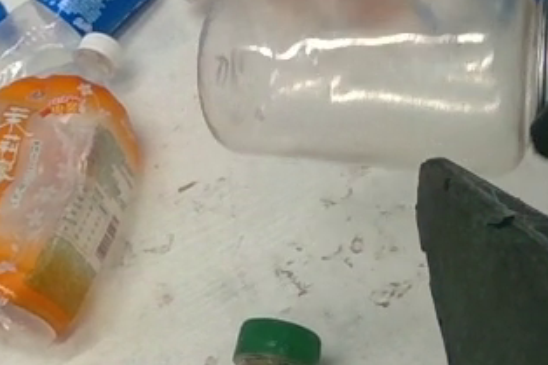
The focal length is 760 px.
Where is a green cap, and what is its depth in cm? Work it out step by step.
Location: (269, 337)
Edge pixels: (238, 336), (319, 348)
Size in the image = √((319 − 238)² + (348 − 336)²) = 82 px
Actual size ≈ 3.8 cm
Distance from the camera = focal length × actual size / size in the image = 760 × 3.8 / 82 = 35.2 cm
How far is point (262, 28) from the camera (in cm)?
27.4
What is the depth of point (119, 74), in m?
0.535
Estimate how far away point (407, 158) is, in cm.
26.1
